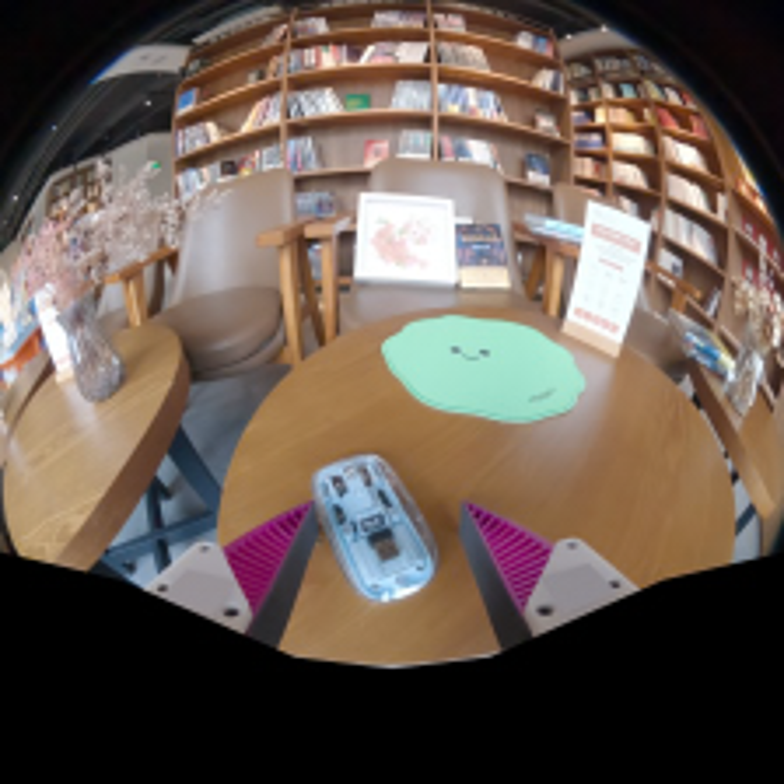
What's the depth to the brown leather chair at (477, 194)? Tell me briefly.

The camera is 827 mm from the brown leather chair at (477, 194).

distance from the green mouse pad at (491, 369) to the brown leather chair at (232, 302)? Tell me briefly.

About 771 mm.

